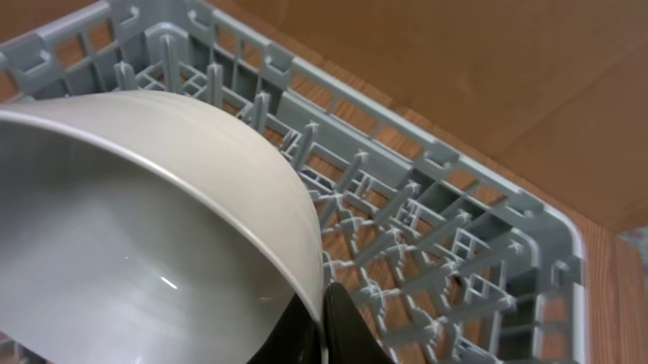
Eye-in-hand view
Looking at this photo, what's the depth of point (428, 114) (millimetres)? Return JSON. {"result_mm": 482}
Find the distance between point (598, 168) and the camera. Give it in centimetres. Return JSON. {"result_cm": 42.0}
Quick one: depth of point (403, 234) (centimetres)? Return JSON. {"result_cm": 35.3}
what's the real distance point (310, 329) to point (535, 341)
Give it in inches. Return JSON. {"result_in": 11.4}
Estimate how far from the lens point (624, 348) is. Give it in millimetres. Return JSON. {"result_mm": 372}
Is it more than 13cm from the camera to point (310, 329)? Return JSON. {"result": false}
